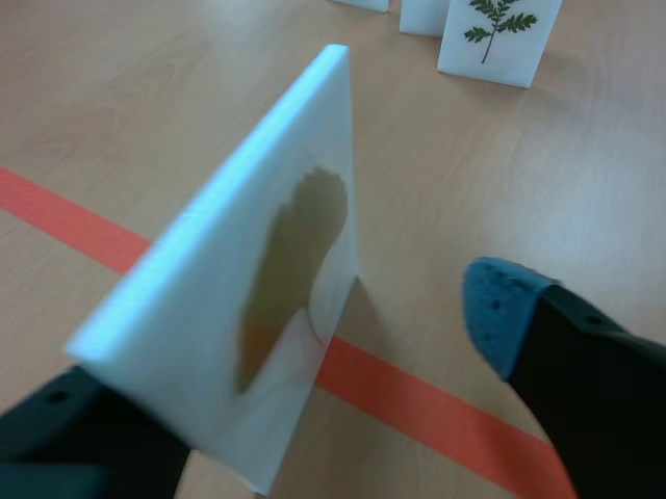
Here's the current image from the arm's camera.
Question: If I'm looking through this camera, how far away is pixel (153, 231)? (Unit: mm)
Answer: 191 millimeters

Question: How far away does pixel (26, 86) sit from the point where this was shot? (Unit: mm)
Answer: 267 millimeters

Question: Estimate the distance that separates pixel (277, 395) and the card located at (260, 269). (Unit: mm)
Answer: 48 millimeters

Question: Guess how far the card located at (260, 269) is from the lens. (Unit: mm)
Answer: 86 millimeters

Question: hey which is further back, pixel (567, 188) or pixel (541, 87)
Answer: pixel (541, 87)

